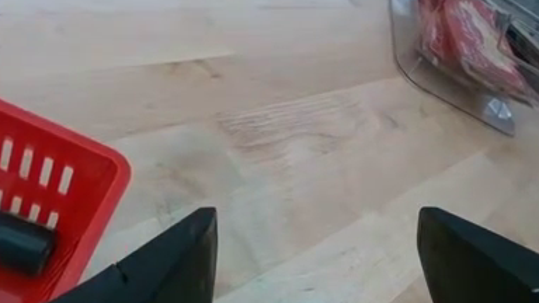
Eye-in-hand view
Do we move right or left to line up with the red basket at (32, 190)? left
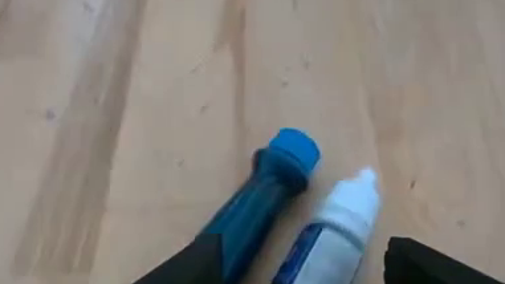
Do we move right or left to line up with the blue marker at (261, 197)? left
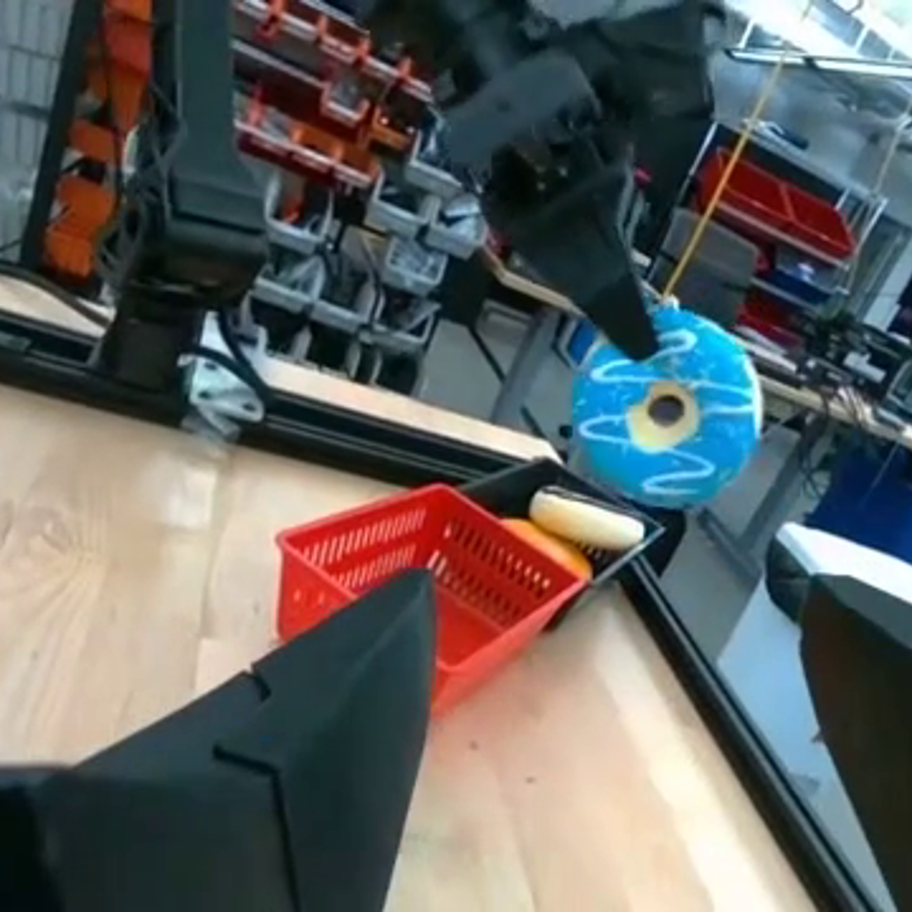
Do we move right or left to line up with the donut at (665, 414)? right
